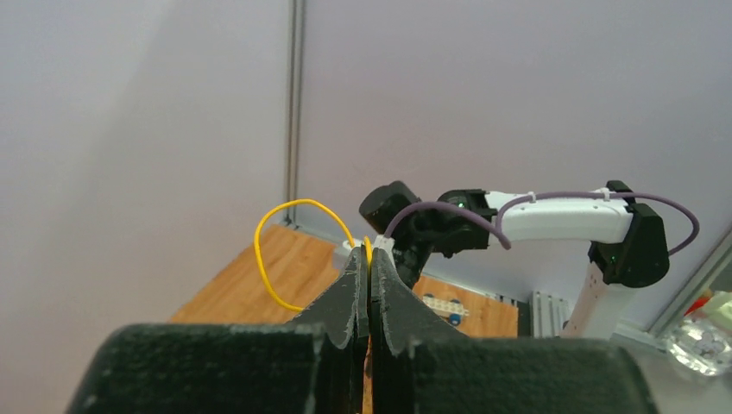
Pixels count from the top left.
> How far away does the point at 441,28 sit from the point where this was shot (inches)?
Roughly 30.5 in.
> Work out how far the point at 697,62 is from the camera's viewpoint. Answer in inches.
26.3 in from the camera.
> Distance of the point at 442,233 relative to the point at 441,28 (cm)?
Roughly 50.2 cm.
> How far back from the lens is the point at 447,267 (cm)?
106.2 cm.
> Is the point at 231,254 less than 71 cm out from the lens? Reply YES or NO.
NO.
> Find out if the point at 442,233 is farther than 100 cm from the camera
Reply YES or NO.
NO.
